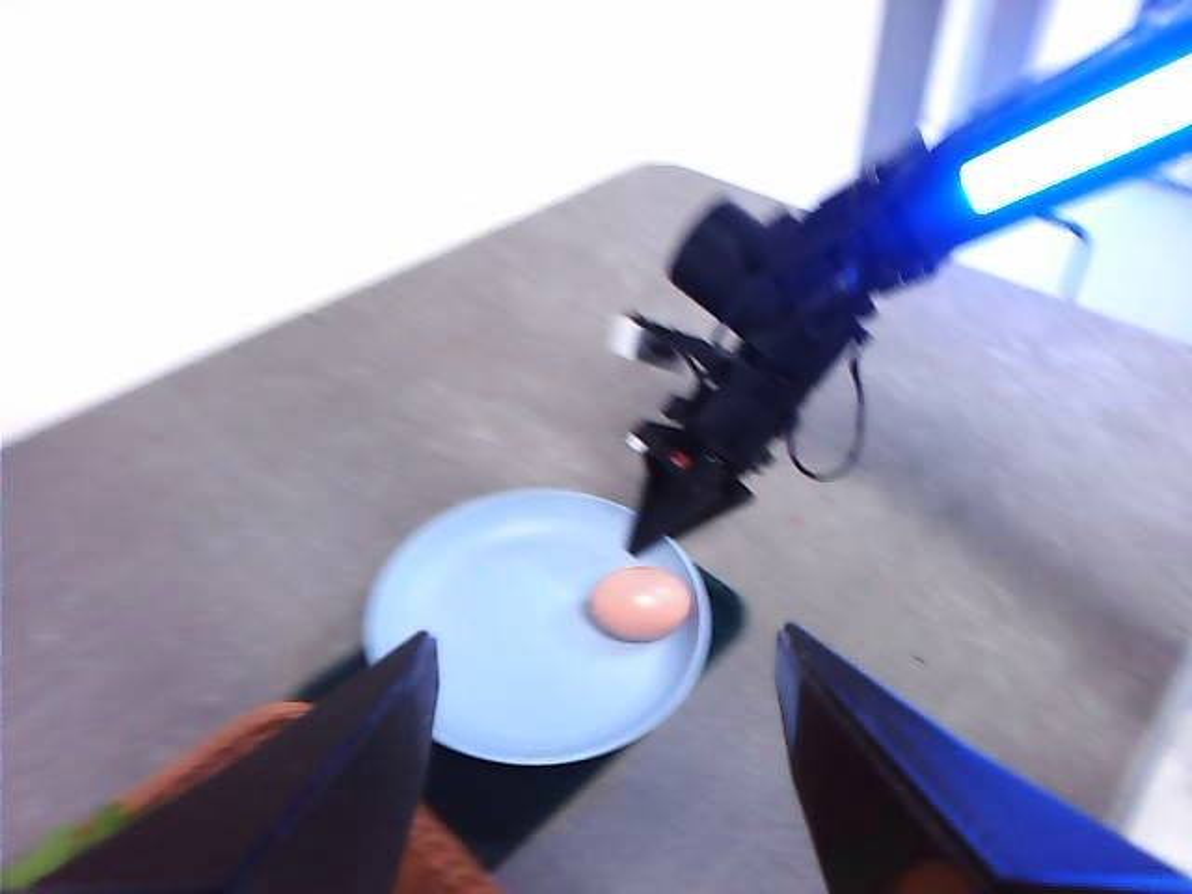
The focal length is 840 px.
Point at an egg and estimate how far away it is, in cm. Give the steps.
Location: (639, 604)
Opposite edges: (589, 604), (691, 604)
Span in pixels = 691 - 589 = 102 px
Actual span: about 6.8 cm
Distance = focal length * actual span / span in pixels = 840 * 6.8 / 102 = 56.0 cm
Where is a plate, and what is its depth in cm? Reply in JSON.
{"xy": [498, 576], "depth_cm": 60.0}
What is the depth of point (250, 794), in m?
0.08
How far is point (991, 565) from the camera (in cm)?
62.6
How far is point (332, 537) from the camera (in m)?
0.64
